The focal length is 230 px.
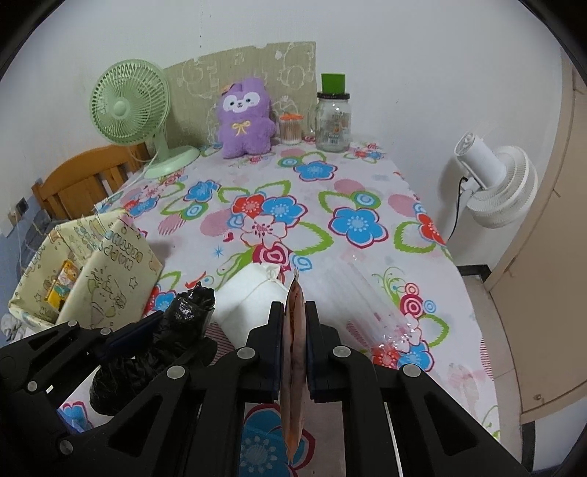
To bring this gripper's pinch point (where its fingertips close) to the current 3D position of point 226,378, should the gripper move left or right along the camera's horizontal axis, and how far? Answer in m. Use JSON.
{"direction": "left", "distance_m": 0.023}

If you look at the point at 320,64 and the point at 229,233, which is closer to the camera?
the point at 229,233

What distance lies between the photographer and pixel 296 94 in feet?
1.657

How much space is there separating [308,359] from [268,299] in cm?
11.8

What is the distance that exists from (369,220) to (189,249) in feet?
0.831

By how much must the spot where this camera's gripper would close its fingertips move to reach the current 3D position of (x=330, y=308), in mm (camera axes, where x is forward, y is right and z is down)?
(86, 36, 20)

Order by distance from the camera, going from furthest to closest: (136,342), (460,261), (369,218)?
(460,261) → (369,218) → (136,342)

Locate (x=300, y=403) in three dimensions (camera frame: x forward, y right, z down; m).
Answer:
(0.088, 0.004, 0.070)

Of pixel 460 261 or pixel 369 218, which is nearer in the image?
pixel 369 218

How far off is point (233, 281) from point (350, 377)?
16.8 cm

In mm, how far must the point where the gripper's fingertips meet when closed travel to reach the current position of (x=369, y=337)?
103

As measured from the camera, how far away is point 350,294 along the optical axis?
0.736 feet

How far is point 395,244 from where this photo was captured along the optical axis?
27.0 centimetres

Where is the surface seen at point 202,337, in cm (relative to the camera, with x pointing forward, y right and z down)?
(11.6, -5.1, 5.0)

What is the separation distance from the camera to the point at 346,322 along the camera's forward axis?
0.668 ft

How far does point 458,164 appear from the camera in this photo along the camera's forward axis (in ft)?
1.936

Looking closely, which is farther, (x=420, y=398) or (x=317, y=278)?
(x=317, y=278)

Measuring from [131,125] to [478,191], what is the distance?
3.028 feet

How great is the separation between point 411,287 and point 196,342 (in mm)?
217

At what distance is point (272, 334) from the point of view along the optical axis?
0.092m

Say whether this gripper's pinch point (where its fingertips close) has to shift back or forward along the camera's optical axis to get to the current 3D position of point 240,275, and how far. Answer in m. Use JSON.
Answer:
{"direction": "forward", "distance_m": 0.085}

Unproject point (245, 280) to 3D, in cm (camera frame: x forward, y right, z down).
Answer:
(21.1, -4.4, 2.7)

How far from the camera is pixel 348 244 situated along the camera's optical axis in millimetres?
275

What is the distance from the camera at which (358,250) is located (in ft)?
0.872

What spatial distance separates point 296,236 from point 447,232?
85.8 cm

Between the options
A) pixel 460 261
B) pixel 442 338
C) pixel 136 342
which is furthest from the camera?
pixel 460 261

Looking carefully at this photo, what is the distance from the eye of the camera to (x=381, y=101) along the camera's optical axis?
0.495 metres
